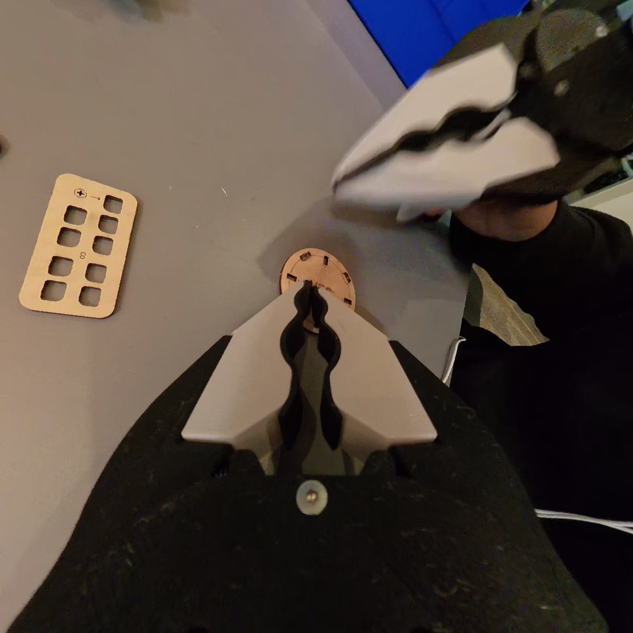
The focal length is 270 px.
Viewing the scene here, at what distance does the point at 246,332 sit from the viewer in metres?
0.098

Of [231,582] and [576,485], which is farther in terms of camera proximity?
[576,485]

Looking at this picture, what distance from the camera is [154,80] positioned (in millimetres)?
130

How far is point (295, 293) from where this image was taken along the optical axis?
0.123m

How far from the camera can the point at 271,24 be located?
18.5cm

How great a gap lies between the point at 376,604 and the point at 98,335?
0.372 ft

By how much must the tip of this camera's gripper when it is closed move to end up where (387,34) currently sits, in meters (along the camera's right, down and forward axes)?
(0.068, -0.255, 0.101)

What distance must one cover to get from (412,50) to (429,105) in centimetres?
21.8

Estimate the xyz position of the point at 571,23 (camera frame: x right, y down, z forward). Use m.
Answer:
(0.121, -0.138, 0.125)

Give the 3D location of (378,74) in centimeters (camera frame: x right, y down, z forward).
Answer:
(6.0, -23.3, 25.6)

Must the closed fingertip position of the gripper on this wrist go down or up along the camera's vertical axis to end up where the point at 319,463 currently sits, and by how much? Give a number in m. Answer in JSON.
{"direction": "down", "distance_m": 0.091}

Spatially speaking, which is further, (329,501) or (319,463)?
(319,463)

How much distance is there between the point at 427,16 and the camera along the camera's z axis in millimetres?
232

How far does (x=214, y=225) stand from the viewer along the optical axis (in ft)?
0.435

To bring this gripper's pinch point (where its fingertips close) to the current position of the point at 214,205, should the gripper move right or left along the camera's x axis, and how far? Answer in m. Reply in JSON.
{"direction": "left", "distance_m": 0.052}

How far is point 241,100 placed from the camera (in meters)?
0.158

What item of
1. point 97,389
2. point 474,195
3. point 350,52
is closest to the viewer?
point 97,389

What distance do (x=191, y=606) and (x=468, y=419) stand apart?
0.067 metres

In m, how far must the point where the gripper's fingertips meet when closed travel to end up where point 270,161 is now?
0.085

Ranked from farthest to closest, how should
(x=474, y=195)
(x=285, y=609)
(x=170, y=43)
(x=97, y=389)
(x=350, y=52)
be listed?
(x=350, y=52)
(x=170, y=43)
(x=474, y=195)
(x=97, y=389)
(x=285, y=609)

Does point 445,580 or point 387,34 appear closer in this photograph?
point 445,580

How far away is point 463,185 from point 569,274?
0.205 metres

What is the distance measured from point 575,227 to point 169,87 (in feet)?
1.000

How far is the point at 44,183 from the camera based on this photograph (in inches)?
3.89

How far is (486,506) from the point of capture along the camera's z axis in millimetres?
52

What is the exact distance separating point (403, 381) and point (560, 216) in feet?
0.770

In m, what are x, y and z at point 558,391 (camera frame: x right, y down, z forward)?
(0.162, 0.050, 0.178)
